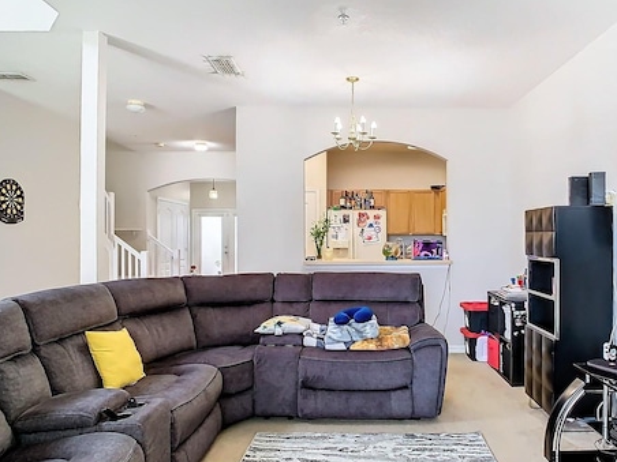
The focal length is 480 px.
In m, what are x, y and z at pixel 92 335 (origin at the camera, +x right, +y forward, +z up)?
(-1.23, 2.87, -0.61)

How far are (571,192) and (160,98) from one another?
4.24 meters

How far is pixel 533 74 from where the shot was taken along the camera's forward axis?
4.23 meters

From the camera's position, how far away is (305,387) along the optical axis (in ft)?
11.4

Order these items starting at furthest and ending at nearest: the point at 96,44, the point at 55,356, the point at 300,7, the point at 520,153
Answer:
the point at 520,153 > the point at 96,44 > the point at 300,7 > the point at 55,356

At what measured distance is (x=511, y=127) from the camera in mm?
5434

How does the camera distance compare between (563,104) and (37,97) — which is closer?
(563,104)

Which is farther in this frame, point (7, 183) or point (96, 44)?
point (7, 183)

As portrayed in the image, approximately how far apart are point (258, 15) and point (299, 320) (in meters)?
2.32

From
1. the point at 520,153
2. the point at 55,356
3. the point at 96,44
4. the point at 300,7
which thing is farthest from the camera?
the point at 520,153

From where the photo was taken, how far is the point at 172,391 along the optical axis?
108 inches

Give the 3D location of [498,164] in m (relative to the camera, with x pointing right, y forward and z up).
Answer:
(2.28, 5.51, 0.80)

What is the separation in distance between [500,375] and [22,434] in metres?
3.91

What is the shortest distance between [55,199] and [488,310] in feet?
17.7

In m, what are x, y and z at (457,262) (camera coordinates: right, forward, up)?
(1.79, 5.53, -0.37)

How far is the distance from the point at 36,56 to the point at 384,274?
11.6 feet

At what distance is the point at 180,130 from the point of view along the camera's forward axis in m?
6.87

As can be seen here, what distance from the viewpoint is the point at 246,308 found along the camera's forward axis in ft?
13.9

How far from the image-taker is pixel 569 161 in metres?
3.90

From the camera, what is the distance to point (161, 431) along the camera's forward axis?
2.37 metres

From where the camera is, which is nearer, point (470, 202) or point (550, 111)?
point (550, 111)

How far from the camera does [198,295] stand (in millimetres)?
4164

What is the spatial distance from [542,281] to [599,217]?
698 mm
